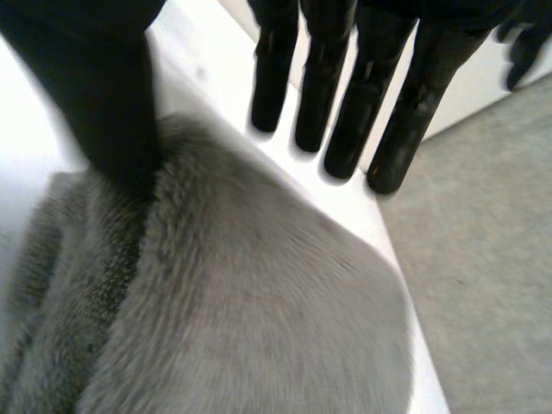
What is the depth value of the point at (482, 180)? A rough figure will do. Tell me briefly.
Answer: That's 0.71 metres.
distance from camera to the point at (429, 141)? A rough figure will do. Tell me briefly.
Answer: About 0.84 metres from the camera.
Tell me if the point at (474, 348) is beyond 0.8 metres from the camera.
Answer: Nope.
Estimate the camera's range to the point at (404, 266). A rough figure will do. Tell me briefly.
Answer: It's about 0.73 metres away.
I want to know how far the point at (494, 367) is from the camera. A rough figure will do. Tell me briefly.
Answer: Its depth is about 0.55 metres.
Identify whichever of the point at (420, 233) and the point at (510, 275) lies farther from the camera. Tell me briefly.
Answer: The point at (420, 233) is the farther one.
